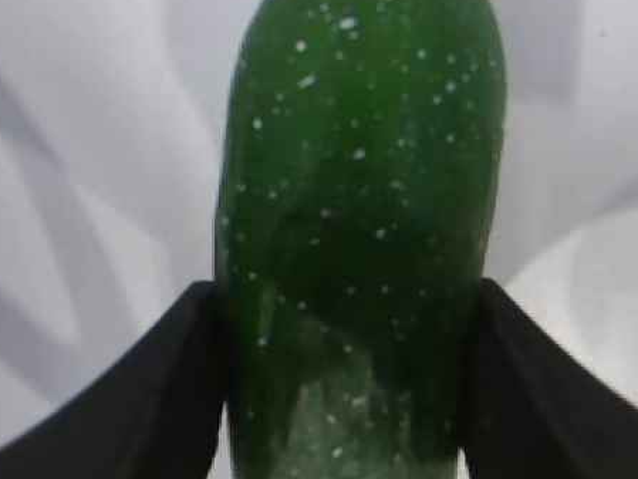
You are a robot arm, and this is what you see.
Query: For this image, determine the depth of the cucumber at (364, 223). Measure in cm.
Result: Maybe 9.2 centimeters.
Query: Distance from the cucumber at (364, 223) to the surface at (43, 13)? Measure in cm.
Result: Around 8.4 centimeters, point to point.
Query: Which sits in front relative to the camera, the surface at (377, 132) or the surface at (43, 13)?
Result: The surface at (377, 132).
Query: Who's farther from the camera here, the surface at (517, 252) or the surface at (29, 353)?
Result: The surface at (29, 353) is farther.
Query: Estimate how far from the lens the surface at (532, 77) is. Measure in cm.
Result: Close to 11.5 centimeters.
